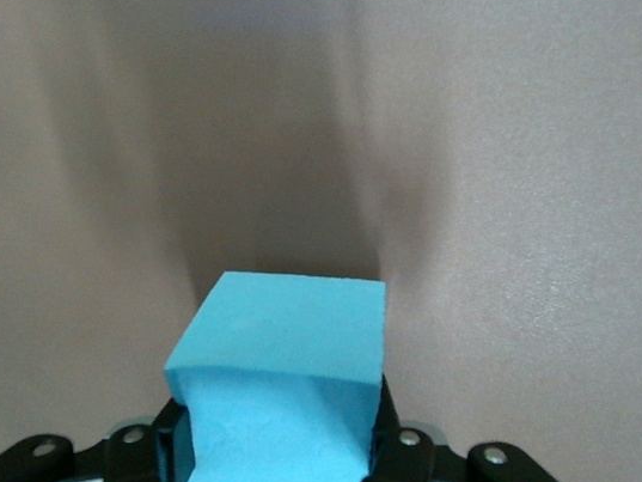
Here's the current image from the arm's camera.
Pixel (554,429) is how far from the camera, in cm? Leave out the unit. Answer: 18.2
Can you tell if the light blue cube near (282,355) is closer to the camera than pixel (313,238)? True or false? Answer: true
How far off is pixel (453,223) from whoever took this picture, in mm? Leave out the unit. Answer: 163
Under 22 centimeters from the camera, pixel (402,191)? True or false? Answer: true
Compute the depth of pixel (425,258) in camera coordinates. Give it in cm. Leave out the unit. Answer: 17.0
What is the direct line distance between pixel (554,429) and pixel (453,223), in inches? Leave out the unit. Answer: 3.7
